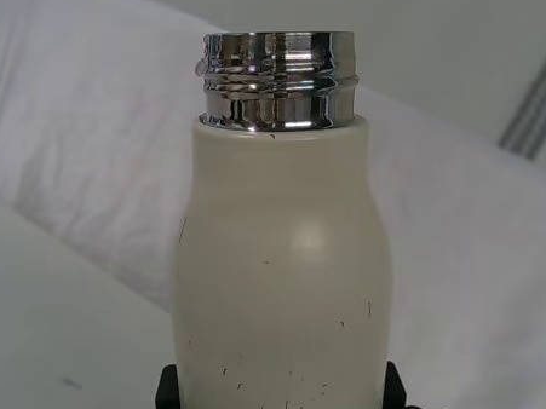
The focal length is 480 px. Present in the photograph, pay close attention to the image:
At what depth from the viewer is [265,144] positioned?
4.62 inches

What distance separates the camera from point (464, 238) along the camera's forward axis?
1.565ft

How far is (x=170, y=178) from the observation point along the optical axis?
1.936ft

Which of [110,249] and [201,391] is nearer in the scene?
[201,391]

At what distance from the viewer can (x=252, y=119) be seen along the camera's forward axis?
4.67 inches

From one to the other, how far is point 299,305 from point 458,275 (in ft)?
1.330

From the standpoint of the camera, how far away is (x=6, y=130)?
67.9 centimetres

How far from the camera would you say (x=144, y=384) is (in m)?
0.418

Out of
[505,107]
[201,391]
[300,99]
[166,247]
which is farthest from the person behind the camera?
[505,107]

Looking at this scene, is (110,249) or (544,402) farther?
(110,249)

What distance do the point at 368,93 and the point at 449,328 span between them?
25.8 centimetres

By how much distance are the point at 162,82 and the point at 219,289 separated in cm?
50.0

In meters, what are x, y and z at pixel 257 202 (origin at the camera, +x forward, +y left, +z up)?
(0.121, 0.004, 0.000)

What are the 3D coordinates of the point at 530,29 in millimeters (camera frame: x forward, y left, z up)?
(652, -345, 234)

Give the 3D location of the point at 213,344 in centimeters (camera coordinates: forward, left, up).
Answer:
(13.1, 1.7, -3.9)

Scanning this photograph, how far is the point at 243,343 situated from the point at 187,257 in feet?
0.093

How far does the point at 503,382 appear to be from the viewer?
47.9 centimetres

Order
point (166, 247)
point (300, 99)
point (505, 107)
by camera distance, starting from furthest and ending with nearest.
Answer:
point (505, 107), point (166, 247), point (300, 99)

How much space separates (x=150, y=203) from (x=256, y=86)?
1.681 feet

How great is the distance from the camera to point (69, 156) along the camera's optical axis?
64.3 centimetres

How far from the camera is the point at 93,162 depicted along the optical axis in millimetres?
630

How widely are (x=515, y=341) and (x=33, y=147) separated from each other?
2.125 feet

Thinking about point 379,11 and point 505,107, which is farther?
point 379,11
